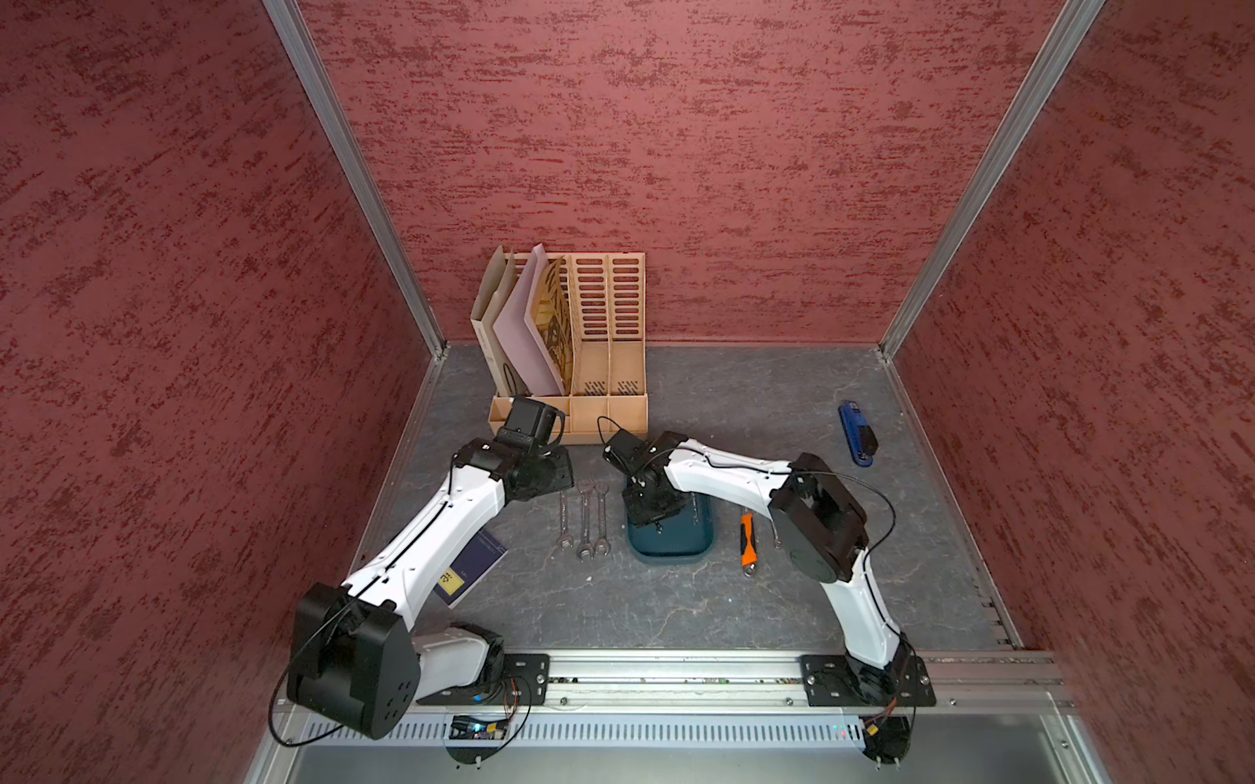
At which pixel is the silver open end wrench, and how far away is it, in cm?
(602, 544), 89.7 cm
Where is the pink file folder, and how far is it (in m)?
(520, 341), 0.934 m
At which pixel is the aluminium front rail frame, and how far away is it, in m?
(598, 700), 0.746 m
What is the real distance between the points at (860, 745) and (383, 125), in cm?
129.1
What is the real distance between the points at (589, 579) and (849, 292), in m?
0.878
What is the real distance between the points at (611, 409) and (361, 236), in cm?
60.8
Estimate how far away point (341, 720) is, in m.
0.413
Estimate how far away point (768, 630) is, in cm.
80.9
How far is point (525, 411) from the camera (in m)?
0.653
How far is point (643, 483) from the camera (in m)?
0.695
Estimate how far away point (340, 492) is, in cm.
88.1
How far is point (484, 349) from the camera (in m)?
0.898
